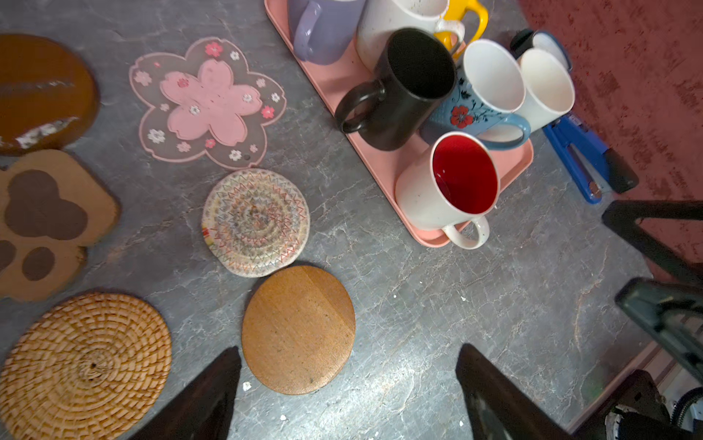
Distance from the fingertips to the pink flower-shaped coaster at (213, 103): 288 millimetres.
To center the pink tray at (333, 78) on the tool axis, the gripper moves 16 millimetres to the left and 95 millimetres up.
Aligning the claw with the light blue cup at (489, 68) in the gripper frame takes 167 millimetres to the right and 104 millimetres up.
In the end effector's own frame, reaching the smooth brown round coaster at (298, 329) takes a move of 46 millimetres to the left, 110 millimetres down and 109 millimetres forward.
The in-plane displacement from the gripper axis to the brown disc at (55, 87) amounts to 265 millimetres to the left and 86 millimetres up.
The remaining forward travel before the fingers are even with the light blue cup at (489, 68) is 267 millimetres.
